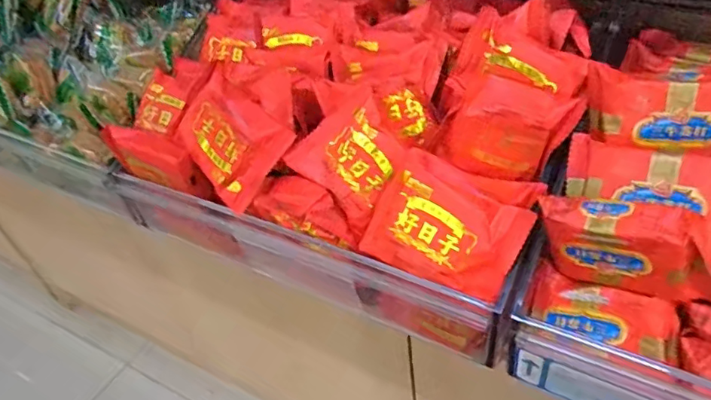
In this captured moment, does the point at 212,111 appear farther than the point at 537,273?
Yes

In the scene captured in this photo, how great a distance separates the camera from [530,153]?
0.990 ft

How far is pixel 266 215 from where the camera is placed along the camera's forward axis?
34.5 centimetres

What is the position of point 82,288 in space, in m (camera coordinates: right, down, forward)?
(-0.746, 0.241, 1.493)

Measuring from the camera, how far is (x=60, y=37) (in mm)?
502

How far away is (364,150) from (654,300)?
0.169 metres

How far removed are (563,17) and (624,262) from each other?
15.1cm

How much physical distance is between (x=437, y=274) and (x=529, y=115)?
10.2 centimetres

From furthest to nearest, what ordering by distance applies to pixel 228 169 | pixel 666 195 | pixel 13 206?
1. pixel 13 206
2. pixel 228 169
3. pixel 666 195

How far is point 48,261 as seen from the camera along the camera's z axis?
4.472 ft

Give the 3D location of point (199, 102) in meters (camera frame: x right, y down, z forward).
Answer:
(-0.098, -0.061, 0.341)

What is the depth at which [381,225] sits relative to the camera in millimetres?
303

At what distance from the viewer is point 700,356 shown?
0.248 metres

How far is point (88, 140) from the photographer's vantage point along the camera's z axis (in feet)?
1.391

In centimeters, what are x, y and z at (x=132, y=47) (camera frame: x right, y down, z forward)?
(-19.2, -13.2, 46.8)

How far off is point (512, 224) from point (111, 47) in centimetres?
37.8

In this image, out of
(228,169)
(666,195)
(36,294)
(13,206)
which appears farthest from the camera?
(36,294)

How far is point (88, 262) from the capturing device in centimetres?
146.8

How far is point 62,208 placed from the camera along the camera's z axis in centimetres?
129.9

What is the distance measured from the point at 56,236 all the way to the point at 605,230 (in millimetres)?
1388

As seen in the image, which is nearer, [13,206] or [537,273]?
[537,273]

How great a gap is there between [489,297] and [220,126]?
19.0 centimetres
